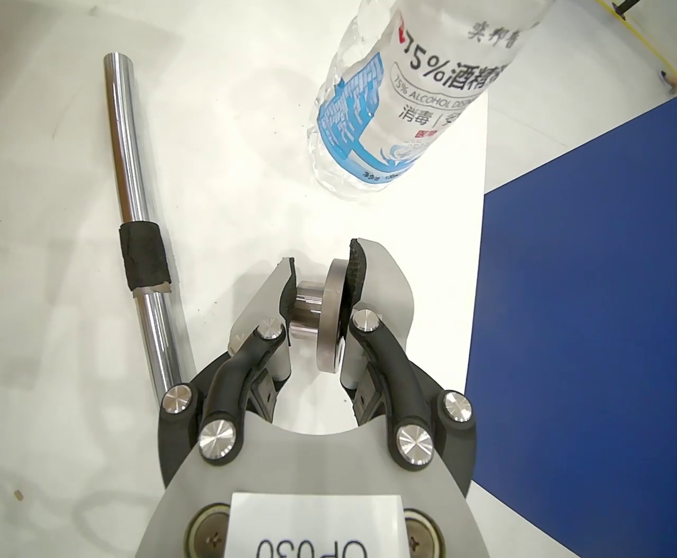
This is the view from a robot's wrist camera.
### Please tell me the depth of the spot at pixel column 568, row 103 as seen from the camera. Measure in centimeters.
133.2 centimeters from the camera.

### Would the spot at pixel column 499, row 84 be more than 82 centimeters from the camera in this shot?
yes

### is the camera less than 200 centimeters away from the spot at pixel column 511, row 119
yes

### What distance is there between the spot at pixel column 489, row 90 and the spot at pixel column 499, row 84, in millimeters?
It comes to 88 millimeters.

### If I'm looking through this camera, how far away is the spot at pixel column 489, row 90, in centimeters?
Somewhere near 115.5 centimeters.

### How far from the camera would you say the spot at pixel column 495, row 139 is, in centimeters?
Its depth is about 110.8 centimeters.

